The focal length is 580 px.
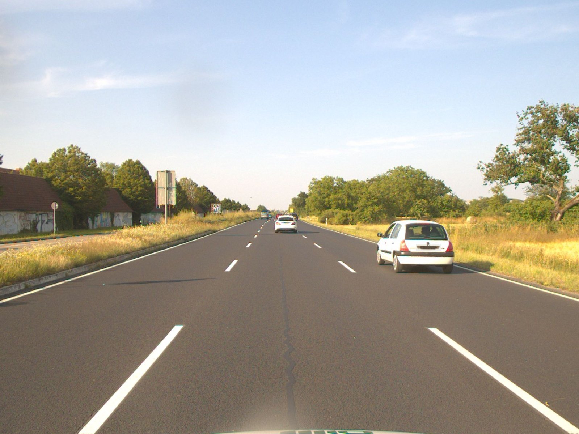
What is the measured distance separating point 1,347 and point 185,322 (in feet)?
7.88

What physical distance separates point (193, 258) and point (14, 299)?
1047 centimetres

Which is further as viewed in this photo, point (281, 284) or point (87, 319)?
point (281, 284)

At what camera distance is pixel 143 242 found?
24108 mm

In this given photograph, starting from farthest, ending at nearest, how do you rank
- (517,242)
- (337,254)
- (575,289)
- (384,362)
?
1. (517,242)
2. (337,254)
3. (575,289)
4. (384,362)

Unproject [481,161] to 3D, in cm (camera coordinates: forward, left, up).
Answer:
(4125, -1357, 376)

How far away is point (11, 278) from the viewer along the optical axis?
38.5ft

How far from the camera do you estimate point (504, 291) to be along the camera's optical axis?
12043mm

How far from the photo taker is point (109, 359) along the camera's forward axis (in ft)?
20.9

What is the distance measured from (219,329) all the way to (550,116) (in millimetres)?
34008

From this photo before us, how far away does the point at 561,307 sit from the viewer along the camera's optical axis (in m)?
10.0

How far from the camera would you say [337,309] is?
9.76 m

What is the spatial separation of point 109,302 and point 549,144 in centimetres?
3592

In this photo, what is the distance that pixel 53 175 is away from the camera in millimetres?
76626

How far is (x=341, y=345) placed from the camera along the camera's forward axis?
6923mm

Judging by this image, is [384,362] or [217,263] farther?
[217,263]

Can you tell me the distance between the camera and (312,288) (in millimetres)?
12383

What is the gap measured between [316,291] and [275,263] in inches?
272

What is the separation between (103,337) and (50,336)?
0.69m

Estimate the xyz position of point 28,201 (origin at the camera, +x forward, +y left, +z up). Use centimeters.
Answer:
(6571, 2923, 166)

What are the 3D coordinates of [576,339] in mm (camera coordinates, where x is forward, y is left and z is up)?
(7495, -3696, -1508)

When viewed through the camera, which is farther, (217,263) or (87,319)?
(217,263)

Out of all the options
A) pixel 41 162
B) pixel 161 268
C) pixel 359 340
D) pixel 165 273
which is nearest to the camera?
pixel 359 340
